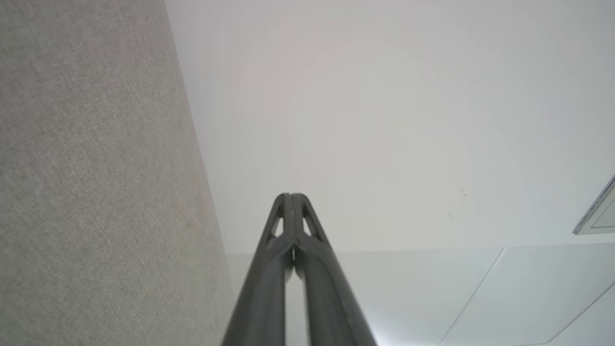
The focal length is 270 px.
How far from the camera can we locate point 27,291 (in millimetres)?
133

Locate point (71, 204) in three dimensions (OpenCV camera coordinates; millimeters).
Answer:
(-153, 21, 161)

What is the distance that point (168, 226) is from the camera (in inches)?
11.35

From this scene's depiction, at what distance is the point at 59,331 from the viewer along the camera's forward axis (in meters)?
0.15

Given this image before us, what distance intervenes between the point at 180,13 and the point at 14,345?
0.50m

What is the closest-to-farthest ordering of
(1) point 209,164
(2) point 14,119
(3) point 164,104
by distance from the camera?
1. (2) point 14,119
2. (3) point 164,104
3. (1) point 209,164

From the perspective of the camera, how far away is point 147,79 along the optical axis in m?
0.25

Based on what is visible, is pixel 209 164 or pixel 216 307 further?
pixel 209 164

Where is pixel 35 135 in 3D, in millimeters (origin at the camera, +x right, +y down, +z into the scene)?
(-154, -21, 135)

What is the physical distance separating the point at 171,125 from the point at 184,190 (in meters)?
0.08

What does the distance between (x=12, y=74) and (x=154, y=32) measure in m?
0.18

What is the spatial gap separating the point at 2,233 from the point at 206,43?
1.484 feet

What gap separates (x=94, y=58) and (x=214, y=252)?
36.3 cm

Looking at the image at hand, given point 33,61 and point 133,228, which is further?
point 133,228

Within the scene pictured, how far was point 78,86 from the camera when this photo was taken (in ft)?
0.54

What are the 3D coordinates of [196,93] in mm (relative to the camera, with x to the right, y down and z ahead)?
(-233, -168, 537)

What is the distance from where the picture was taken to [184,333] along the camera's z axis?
1.077 ft

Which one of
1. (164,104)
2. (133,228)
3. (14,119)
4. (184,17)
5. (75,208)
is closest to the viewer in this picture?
(14,119)

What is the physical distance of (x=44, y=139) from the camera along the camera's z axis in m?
0.14

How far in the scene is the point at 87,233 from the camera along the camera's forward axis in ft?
0.57

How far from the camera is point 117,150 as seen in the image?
203 millimetres

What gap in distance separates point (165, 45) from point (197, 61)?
0.22 m
